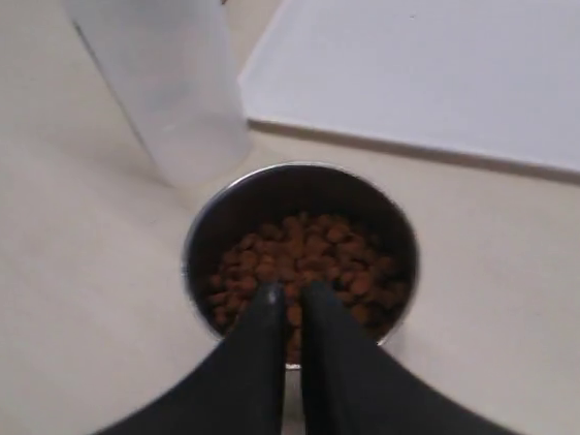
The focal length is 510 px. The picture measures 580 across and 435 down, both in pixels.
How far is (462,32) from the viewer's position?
372mm

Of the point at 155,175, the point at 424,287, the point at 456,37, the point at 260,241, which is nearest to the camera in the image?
the point at 260,241

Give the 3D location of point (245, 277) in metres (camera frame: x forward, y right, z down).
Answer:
(0.201, -0.018, 0.024)

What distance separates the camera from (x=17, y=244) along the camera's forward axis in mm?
291

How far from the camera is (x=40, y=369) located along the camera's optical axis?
0.801ft

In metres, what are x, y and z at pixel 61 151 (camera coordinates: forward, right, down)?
(0.336, -0.152, -0.044)

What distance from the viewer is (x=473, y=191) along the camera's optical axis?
0.28 m

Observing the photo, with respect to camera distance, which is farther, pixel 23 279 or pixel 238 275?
pixel 23 279

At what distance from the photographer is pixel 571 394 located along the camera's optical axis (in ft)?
0.71

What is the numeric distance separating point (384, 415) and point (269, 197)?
151 mm

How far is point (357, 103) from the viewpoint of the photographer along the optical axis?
336 mm

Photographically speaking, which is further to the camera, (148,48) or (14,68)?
(14,68)

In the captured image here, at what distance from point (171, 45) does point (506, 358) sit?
20.3 cm

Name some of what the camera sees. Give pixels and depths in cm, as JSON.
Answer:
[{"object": "kibble", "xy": [309, 253], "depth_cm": 20.5}]

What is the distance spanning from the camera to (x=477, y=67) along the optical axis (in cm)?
34.7

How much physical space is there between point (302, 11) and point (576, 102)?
21.1 cm

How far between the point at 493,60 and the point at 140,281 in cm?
27.2

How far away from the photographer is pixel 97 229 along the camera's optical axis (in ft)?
0.96
